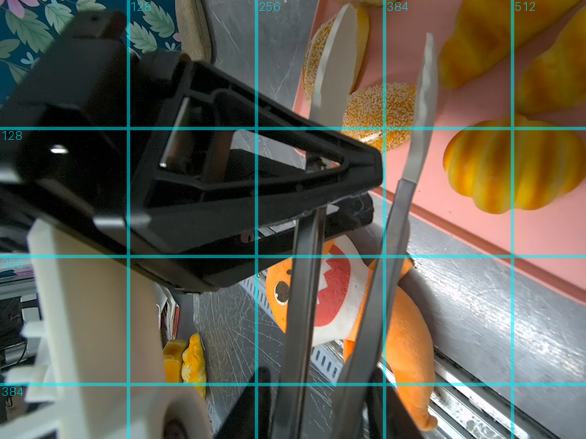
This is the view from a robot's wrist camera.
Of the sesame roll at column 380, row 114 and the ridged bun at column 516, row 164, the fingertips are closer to the ridged bun.
